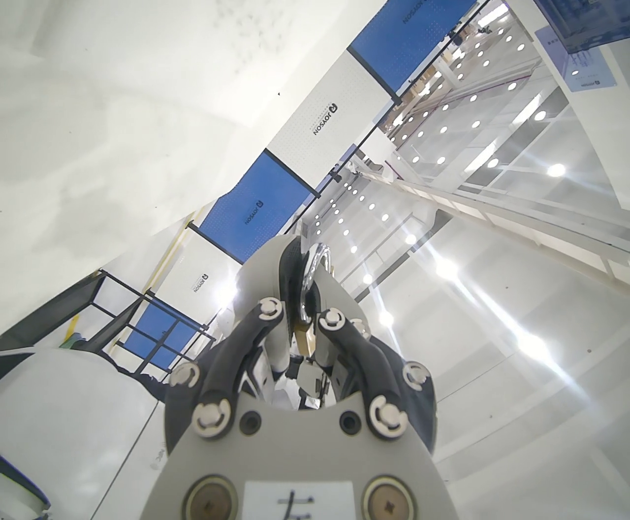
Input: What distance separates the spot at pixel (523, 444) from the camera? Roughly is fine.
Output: 516cm, roughly.
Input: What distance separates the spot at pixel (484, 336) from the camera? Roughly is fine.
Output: 676cm, roughly.
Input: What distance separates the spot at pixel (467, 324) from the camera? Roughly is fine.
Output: 721cm, roughly.
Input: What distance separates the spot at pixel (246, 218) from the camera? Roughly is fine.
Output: 343cm, roughly.
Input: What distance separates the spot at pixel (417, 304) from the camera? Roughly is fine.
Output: 858cm, roughly.
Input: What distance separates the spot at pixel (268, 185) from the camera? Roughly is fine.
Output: 321cm, roughly.
